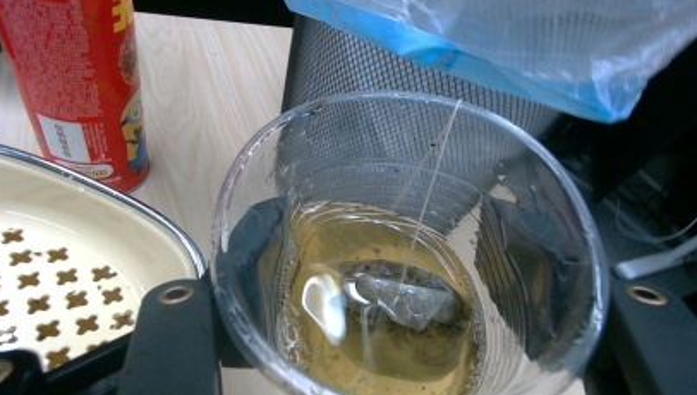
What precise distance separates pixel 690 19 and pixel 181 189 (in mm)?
336

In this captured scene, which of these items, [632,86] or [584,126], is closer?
[632,86]

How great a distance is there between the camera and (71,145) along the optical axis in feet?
0.812

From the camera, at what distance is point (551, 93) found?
0.177 meters

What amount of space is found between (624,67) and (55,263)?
0.860 feet

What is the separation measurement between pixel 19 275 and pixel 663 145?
5.924ft

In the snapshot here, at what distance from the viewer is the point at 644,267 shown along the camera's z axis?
1501 millimetres

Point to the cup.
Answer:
[407, 258]

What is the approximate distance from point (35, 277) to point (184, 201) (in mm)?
168

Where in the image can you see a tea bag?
(400, 297)

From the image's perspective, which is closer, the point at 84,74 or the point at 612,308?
the point at 612,308

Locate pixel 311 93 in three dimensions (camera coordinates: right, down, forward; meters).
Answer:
(-0.026, -0.074, 0.267)

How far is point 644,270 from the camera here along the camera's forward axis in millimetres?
1484

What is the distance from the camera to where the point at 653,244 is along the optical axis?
168.4 centimetres

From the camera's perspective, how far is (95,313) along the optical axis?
13.7 centimetres

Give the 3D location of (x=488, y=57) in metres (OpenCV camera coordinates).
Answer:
(0.061, -0.061, 0.162)

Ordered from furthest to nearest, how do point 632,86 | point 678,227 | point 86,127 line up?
1. point 678,227
2. point 86,127
3. point 632,86

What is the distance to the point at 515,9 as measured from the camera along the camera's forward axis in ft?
0.500

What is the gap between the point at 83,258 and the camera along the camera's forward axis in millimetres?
149
